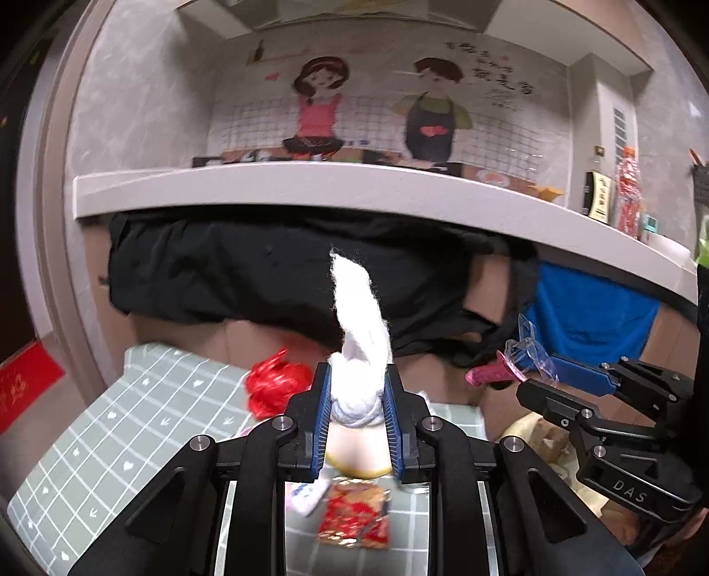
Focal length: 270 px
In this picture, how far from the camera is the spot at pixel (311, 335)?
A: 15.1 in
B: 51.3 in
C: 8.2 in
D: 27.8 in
A
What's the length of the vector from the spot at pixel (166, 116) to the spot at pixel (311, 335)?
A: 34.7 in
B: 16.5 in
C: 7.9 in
A
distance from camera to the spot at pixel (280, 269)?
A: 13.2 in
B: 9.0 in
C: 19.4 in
A
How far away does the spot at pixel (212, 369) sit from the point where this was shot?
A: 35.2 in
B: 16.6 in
B
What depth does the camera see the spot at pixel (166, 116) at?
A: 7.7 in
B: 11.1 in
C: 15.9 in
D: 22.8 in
D
